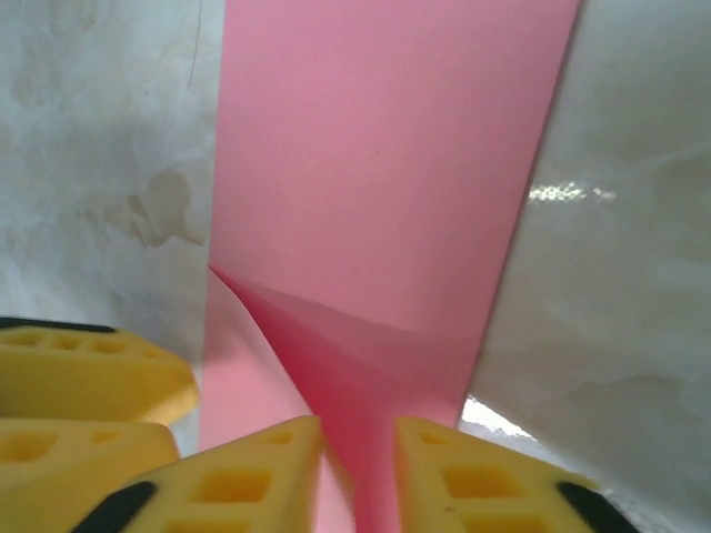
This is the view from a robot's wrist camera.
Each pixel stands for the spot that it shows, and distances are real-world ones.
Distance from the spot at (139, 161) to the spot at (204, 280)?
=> ~52 mm
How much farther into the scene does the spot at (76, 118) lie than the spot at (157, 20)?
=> ~38 mm
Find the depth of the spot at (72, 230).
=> ~196 mm
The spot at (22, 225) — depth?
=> ~225 mm
